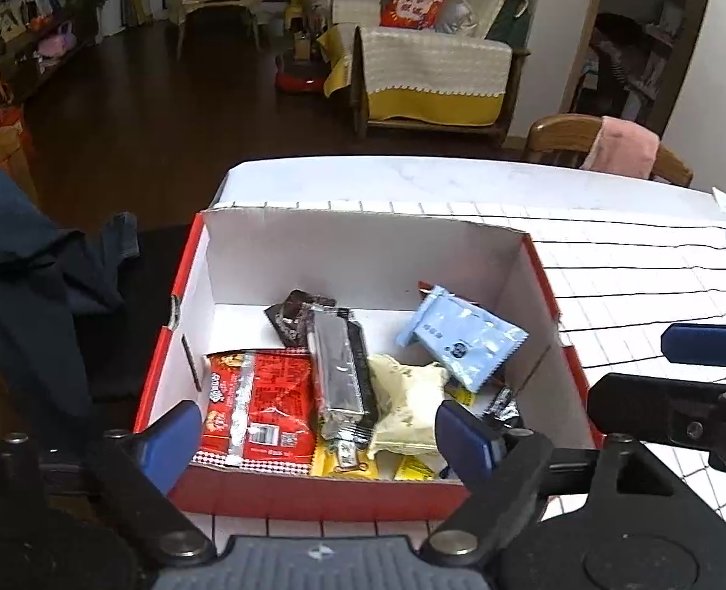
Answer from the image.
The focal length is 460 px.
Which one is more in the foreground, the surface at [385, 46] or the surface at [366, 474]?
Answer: The surface at [366, 474]
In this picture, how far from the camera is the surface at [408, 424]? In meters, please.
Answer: Roughly 0.29 metres
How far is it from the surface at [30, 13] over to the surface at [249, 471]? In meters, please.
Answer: Roughly 3.83 metres
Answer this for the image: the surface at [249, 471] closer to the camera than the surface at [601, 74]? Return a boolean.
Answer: True
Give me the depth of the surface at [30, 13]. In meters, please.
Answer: Roughly 2.28 metres
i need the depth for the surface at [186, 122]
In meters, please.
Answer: Roughly 2.13 metres
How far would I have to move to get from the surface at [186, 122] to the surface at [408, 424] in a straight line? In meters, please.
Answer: Roughly 2.28 metres
